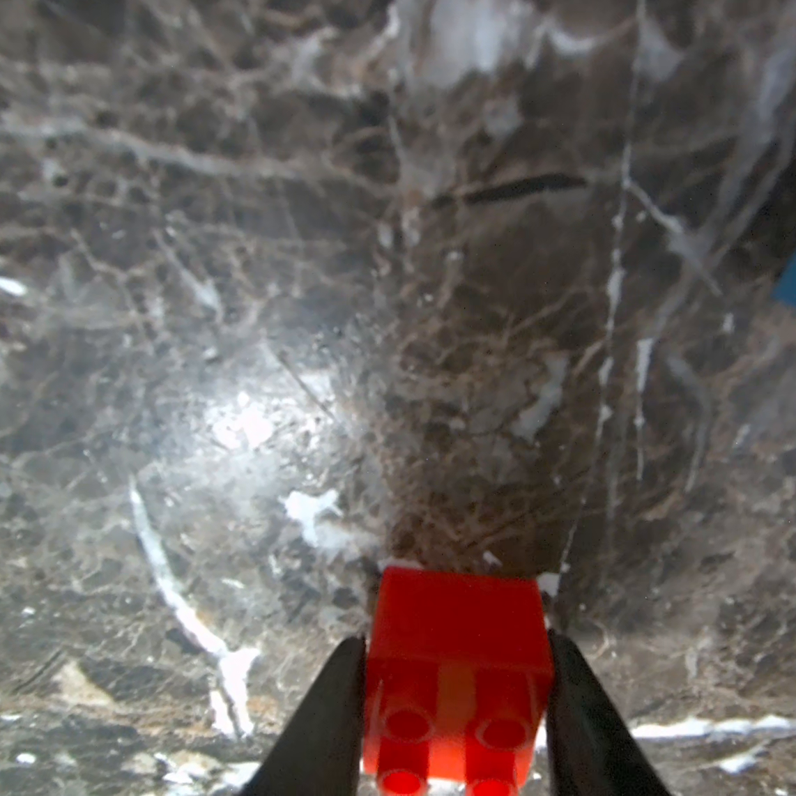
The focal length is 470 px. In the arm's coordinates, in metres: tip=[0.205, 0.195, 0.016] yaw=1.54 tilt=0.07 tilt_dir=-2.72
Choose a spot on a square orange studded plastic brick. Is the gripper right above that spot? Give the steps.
Square orange studded plastic brick: at (460, 649)
Spot straight below the gripper: (454, 657)
Offset right in the image ≈ 0.002 m
Offset up in the image ≈ 0.013 m
Image right, in the arm's axes = (cos(yaw), sin(yaw)) = (cos(1.54), sin(1.54)) = (0.031, 1.000)
Image up, in the arm's axes = (-sin(yaw), cos(yaw)) = (-1.000, 0.031)
Move = offset right * image right + offset up * image up = 0.002 * (0.031, 1.000) + 0.013 * (-1.000, 0.031) = (-0.013, 0.002) m
Target = tip + move = (0.205, 0.195) + (-0.013, 0.002) = (0.192, 0.197) m
Length of the move = sqrt((-0.013)^2 + 0.002^2) = 0.013 m
Lined up (within 0.02 m)? 0.013 < 0.02, so yes
